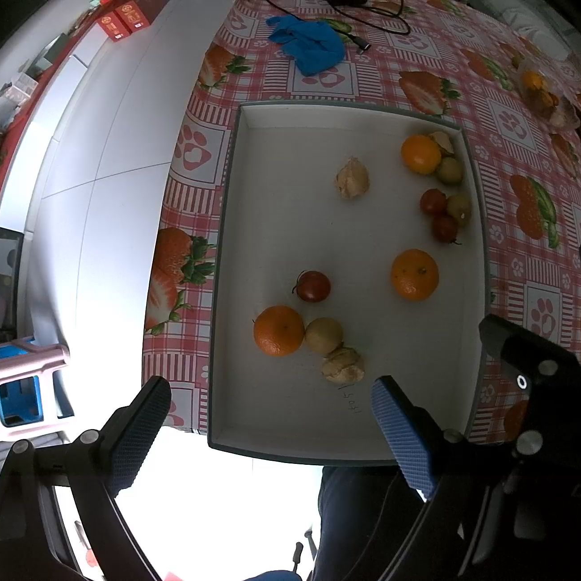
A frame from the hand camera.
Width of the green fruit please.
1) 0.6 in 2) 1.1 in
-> 2
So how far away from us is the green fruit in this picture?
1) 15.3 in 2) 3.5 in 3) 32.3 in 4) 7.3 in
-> 4
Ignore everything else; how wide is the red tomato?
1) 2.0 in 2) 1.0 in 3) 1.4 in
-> 2
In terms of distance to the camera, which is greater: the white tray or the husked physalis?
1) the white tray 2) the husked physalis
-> 1
